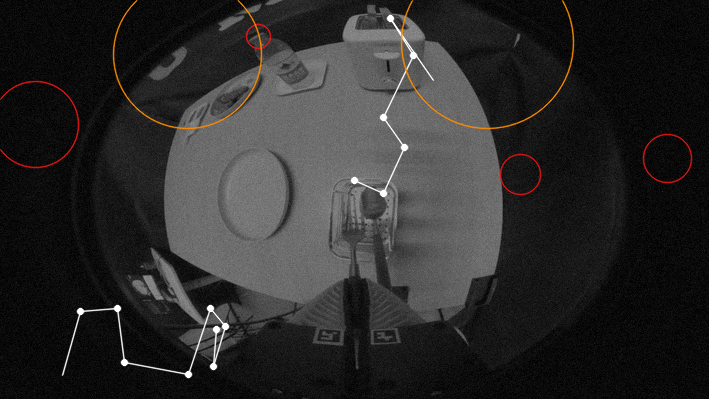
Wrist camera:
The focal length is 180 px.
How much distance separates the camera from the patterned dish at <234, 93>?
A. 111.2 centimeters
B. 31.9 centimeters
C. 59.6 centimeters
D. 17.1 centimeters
B

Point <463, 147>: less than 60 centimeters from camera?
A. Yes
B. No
A

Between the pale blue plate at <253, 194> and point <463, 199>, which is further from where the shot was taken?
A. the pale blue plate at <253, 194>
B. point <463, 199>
A

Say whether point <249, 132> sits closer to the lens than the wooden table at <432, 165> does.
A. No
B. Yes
A

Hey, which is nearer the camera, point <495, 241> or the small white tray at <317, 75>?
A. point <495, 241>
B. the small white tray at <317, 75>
A

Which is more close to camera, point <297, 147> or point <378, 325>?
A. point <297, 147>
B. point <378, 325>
B

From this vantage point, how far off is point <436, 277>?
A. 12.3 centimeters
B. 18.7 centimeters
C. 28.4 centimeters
C

